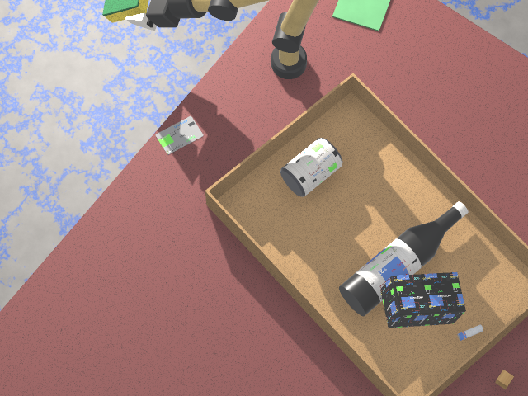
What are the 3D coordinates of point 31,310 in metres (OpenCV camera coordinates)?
(-0.461, 0.223, 3.088)

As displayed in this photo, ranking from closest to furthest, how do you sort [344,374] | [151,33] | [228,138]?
[344,374], [228,138], [151,33]

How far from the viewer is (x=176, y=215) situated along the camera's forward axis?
316.5 centimetres

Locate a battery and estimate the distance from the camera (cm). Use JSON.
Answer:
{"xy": [470, 332], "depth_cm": 304.5}

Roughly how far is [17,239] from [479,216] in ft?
4.60

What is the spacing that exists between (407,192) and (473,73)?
31.1 centimetres

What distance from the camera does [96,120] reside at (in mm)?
4170

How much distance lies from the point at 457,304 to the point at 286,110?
0.58m

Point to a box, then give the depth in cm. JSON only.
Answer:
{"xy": [422, 299], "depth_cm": 296.0}

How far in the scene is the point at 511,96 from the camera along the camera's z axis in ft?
10.71

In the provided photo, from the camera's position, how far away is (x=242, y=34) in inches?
130.95

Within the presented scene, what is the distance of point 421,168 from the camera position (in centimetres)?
319.8

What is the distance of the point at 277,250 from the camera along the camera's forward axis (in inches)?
123.24

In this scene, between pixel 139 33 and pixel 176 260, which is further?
pixel 139 33

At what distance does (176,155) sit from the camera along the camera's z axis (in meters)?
3.22

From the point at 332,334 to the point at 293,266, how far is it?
0.559ft

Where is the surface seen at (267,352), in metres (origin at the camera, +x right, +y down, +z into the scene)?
(0.007, 0.303, 3.050)

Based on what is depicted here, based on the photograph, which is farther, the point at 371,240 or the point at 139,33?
the point at 139,33

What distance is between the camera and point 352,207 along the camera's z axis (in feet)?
10.38
